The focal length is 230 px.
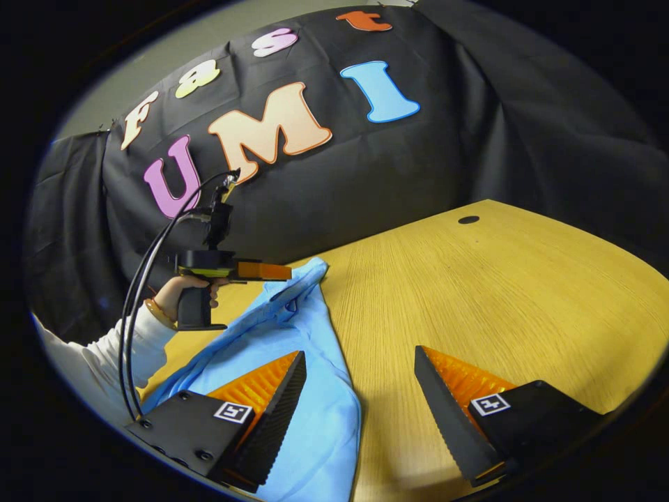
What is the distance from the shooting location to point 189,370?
0.258m

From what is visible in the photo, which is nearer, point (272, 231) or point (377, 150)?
point (377, 150)

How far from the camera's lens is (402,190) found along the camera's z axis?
0.624 m

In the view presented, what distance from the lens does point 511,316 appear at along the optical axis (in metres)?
0.163

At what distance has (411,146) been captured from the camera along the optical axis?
570 millimetres

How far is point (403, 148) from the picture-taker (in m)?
0.576

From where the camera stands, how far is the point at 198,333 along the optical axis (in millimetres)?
437

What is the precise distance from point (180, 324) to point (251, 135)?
642mm

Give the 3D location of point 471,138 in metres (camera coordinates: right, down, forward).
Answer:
(0.427, -0.421, 0.532)

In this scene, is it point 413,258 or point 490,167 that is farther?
point 490,167

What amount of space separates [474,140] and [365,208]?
0.454 metres

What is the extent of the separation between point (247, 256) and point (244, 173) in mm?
320

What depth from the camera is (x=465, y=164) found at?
22.37 inches

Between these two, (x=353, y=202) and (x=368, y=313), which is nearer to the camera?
(x=368, y=313)

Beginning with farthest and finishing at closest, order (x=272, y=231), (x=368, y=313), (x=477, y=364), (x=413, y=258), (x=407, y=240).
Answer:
(x=272, y=231) → (x=407, y=240) → (x=413, y=258) → (x=368, y=313) → (x=477, y=364)

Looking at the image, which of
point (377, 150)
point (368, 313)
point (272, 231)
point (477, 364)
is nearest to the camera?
point (477, 364)

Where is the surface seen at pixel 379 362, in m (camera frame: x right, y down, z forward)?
(0.043, 0.127, 0.195)

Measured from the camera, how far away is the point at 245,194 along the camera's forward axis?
0.662 metres

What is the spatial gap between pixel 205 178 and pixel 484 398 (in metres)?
0.838

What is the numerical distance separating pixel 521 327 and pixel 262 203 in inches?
28.07

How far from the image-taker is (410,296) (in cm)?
28.6

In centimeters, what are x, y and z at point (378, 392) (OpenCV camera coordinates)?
(3.5, 14.3, 15.8)

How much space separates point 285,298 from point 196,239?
548 millimetres
